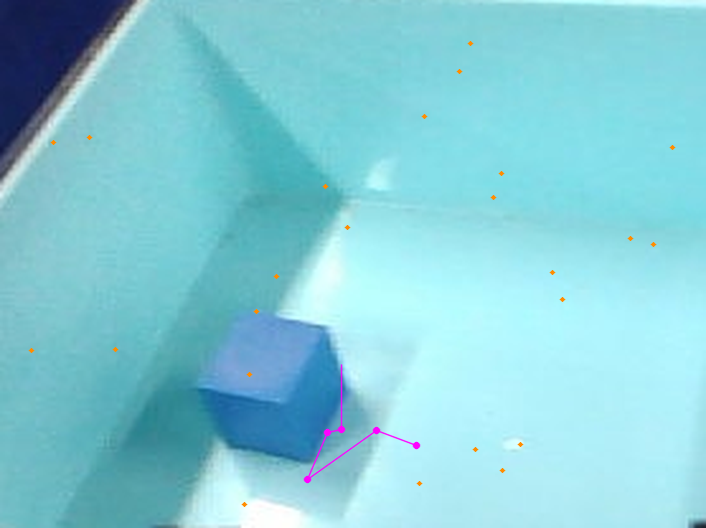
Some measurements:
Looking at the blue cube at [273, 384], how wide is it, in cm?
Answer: 5.2 cm
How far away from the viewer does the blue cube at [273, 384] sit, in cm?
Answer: 40.8 cm
